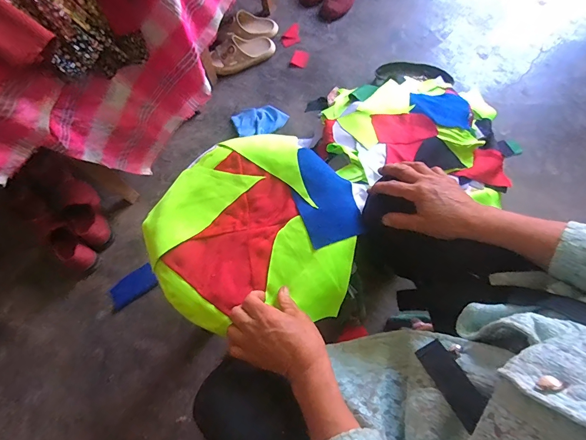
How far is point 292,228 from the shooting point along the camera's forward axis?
1.632 feet

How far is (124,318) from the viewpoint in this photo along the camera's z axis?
2.926ft

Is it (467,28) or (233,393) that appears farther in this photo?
(467,28)

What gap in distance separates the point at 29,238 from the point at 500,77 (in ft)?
4.651

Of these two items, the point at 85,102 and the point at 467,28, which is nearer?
the point at 85,102

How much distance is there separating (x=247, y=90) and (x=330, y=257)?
812mm

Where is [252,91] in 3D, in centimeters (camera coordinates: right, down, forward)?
(-12.8, -40.8, 112.1)

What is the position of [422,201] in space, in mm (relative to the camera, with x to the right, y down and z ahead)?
(163, -23, 446)

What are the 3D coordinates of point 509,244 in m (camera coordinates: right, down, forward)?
(0.253, 0.029, 0.413)

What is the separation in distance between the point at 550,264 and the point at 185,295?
44.7 centimetres

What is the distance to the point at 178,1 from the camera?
701mm

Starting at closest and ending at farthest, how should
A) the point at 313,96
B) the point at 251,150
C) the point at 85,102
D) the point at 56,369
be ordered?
the point at 251,150 < the point at 85,102 < the point at 56,369 < the point at 313,96

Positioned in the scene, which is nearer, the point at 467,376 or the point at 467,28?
the point at 467,376

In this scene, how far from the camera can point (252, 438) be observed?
39.9 centimetres

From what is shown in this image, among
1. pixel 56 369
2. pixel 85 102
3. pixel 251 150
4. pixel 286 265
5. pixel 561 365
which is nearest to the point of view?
pixel 561 365

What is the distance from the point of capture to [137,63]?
30.17 inches

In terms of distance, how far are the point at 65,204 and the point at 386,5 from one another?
123.3 centimetres

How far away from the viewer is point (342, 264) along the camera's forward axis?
0.491 m

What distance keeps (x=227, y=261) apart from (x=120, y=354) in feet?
1.808

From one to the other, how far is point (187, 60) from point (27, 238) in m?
0.601

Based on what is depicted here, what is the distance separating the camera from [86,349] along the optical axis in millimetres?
854

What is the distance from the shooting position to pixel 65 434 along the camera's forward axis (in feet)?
2.605

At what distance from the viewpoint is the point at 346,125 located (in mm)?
906
